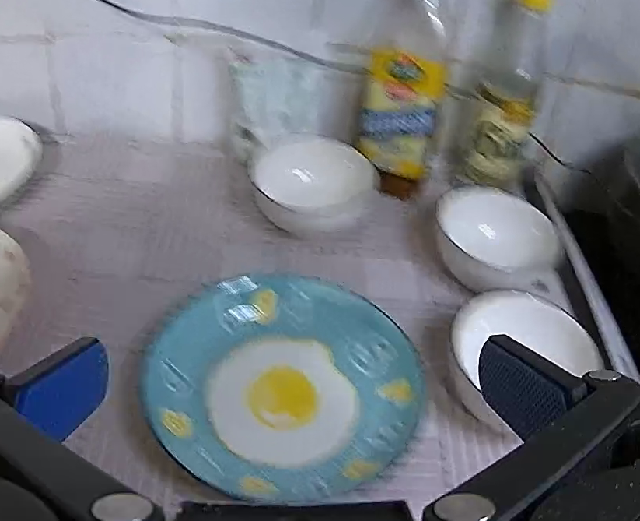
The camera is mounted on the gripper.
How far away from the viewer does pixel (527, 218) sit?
~22.0 inches
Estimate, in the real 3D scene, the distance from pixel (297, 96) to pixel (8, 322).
~14.5 inches
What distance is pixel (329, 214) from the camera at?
~20.6 inches
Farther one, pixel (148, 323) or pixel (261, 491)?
pixel (148, 323)
